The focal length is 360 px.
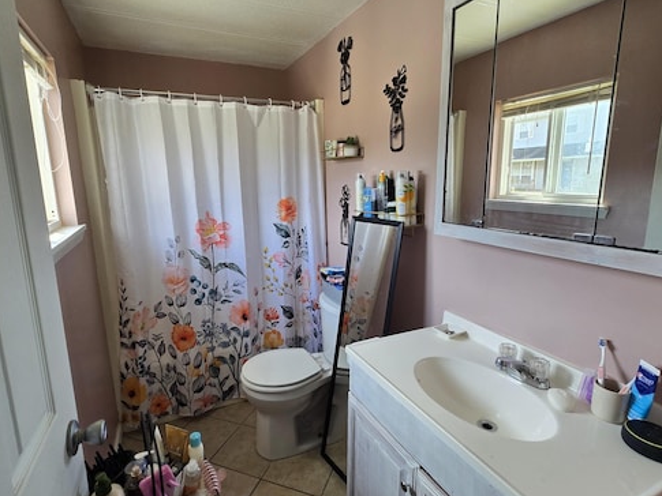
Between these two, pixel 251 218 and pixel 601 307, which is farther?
pixel 251 218

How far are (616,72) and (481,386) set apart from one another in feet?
3.21

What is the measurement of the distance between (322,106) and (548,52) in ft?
4.71

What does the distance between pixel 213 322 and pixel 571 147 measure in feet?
6.60

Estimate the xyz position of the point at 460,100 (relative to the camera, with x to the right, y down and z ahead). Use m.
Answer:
(0.48, -0.56, 1.39)

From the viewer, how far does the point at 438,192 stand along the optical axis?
1.49 metres

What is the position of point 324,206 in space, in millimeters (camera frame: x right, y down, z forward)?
(-54, -285, 2468)

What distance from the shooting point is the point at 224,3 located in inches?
69.1

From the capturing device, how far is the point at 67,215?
1.56m

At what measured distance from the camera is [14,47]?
2.08ft

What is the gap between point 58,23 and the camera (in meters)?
1.56

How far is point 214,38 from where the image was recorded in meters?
2.16

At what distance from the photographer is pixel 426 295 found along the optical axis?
164 centimetres

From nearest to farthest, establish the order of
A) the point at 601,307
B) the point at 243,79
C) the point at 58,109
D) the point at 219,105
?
the point at 601,307, the point at 58,109, the point at 219,105, the point at 243,79

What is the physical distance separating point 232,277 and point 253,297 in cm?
21

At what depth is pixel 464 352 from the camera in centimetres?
134

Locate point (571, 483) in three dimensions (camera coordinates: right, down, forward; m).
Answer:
(0.50, 0.49, 0.78)

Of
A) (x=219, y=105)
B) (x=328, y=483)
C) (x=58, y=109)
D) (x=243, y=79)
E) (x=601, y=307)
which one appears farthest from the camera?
(x=243, y=79)

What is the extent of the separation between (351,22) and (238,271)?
5.14 feet

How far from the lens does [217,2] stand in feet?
5.71

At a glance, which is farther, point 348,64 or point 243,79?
point 243,79

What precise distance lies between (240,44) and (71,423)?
2.24 m
